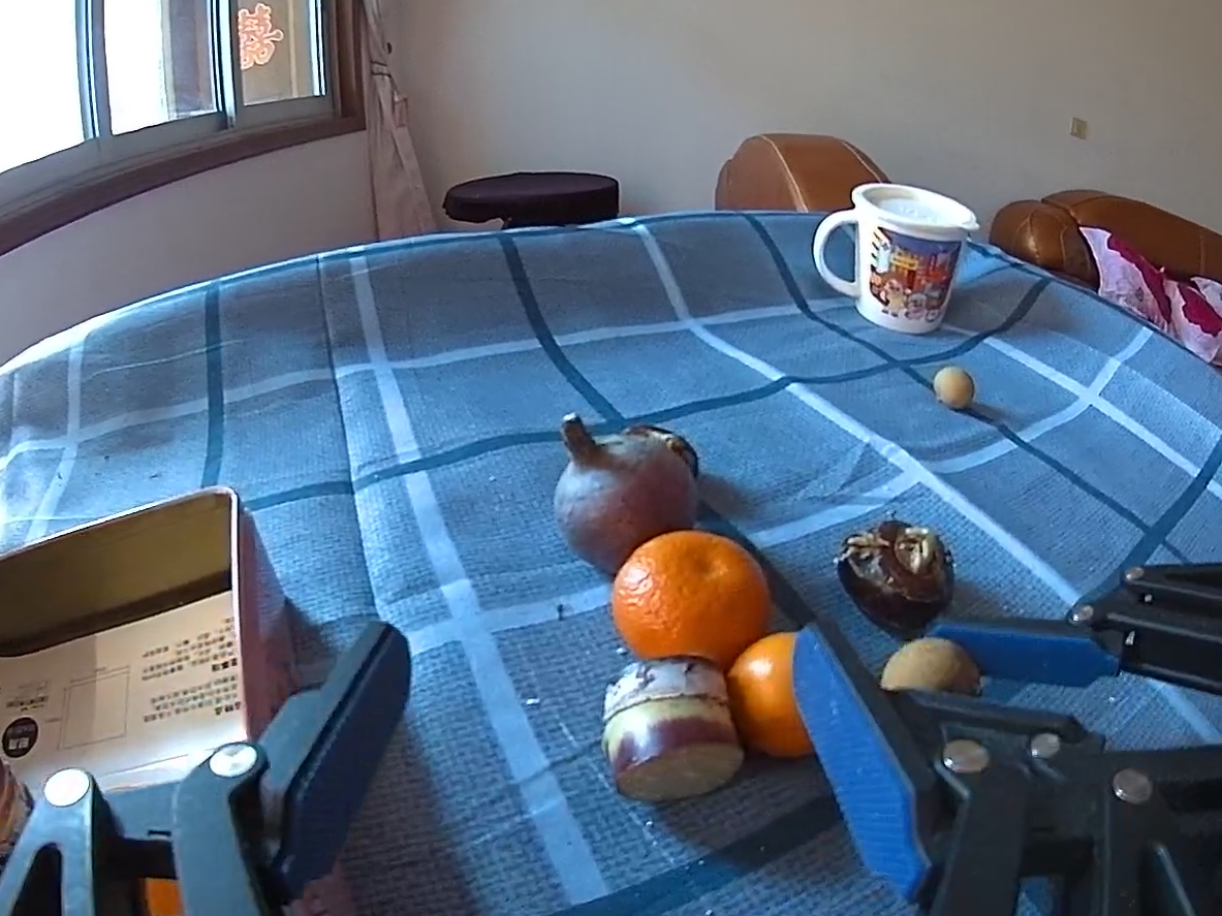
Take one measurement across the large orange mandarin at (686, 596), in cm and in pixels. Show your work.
Actual span ~ 4.6 cm
Endpoints: (613, 585), (768, 609)
Span in pixels = sqrt((768 - 613)**2 + (609 - 585)**2) = 157 px
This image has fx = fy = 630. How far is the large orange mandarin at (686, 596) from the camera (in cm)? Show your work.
Depth = focal length * actual span / span in pixels = 630 * 4.6 / 157 = 18.5 cm
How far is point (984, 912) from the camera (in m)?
0.045
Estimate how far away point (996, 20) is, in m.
1.700
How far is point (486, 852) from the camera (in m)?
0.137
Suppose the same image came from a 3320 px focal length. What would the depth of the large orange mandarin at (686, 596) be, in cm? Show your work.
Depth = focal length * actual span / span in pixels = 3320 * 4.6 / 157 = 97.3 cm
